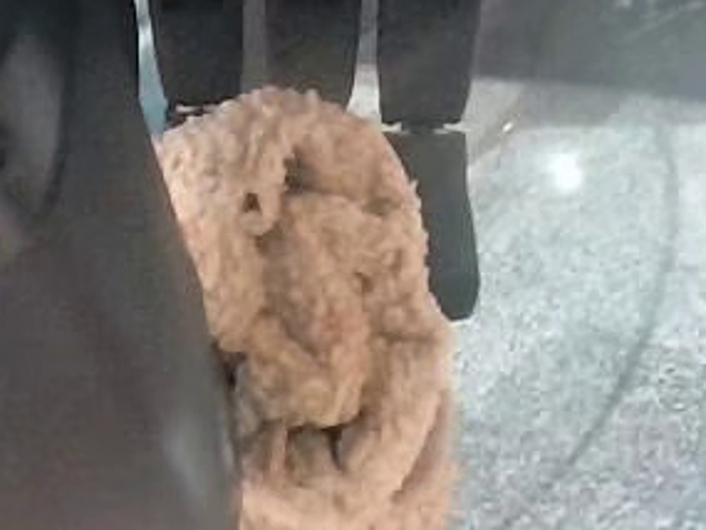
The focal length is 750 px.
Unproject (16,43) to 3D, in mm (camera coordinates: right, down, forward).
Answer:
(-24, -16, 49)

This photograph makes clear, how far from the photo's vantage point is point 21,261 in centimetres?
5.5

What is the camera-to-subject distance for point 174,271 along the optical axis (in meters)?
0.072

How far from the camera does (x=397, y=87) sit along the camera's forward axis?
103mm

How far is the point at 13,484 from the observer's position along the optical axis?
72 mm

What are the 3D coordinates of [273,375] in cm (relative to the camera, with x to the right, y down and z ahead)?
(-0.9, 1.2, 8.4)

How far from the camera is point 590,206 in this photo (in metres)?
0.539

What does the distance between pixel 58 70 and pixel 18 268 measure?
16mm

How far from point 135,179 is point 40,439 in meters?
0.026

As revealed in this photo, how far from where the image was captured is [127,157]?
63 mm

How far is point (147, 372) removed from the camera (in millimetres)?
71

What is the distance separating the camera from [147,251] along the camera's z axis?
67 mm

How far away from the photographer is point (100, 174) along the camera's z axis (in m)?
0.059

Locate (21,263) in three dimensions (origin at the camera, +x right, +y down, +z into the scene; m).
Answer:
(-0.026, 0.000, 0.056)

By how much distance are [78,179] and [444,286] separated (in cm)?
6.8
